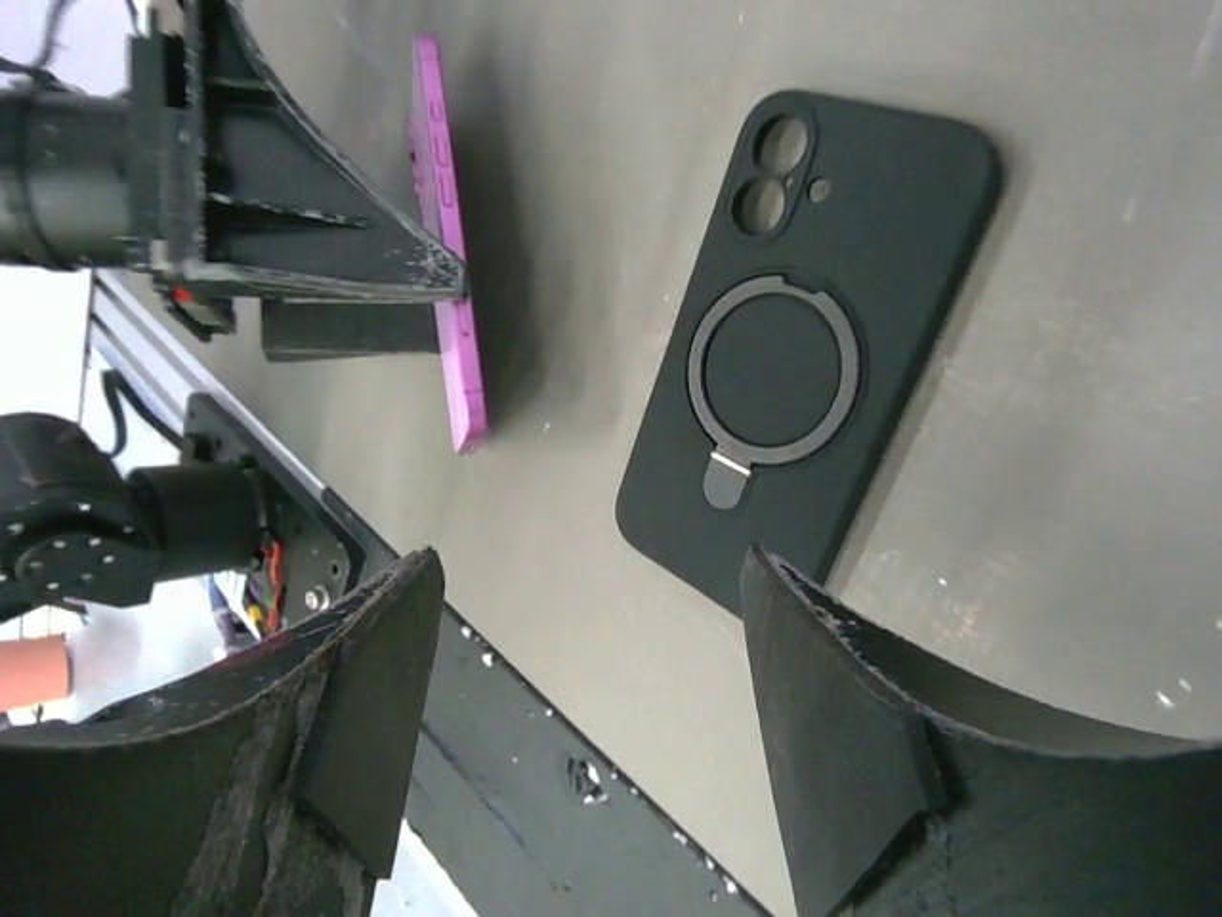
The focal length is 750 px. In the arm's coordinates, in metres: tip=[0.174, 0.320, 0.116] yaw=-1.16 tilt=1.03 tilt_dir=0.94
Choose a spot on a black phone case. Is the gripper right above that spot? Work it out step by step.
Black phone case: pixel (812, 316)
Spot straight below the gripper: (794, 527)
Gap right in the picture ≈ 0.007 m
Gap up in the picture ≈ 0.060 m
Picture right, in the arm's axes = (cos(yaw), sin(yaw)) = (cos(-1.16), sin(-1.16)) = (0.399, -0.917)
Picture up, in the arm's axes = (-sin(yaw), cos(yaw)) = (0.917, 0.399)
Move = gap right × picture right + gap up × picture up = 0.007 × (0.399, -0.917) + 0.060 × (0.917, 0.399) = (0.058, 0.018) m
New position = tip + move = (0.174, 0.320) + (0.058, 0.018) = (0.232, 0.338) m
Distance to move = √(0.058² + 0.018²) = 0.061 m
Lined up (within 0.02 m)? 0.061 ≥ 0.02, so no
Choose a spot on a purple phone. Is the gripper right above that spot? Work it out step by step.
Purple phone: pixel (430, 125)
Spot straight below the gripper: (794, 527)
Gap right in the picture ≈ -0.116 m
Gap up in the picture ≈ 0.132 m
Picture right, in the arm's axes = (cos(yaw), sin(yaw)) = (cos(-1.16), sin(-1.16)) = (0.399, -0.917)
Picture up, in the arm's axes = (-sin(yaw), cos(yaw)) = (0.917, 0.399)
Move = gap right × picture right + gap up × picture up = -0.116 × (0.399, -0.917) + 0.132 × (0.917, 0.399) = (0.075, 0.159) m
New position = tip + move = (0.174, 0.320) + (0.075, 0.159) = (0.249, 0.479) m
Distance to move = √(0.075² + 0.159²) = 0.176 m
Lined up (within 0.02 m)? 0.176 ≥ 0.02, so no
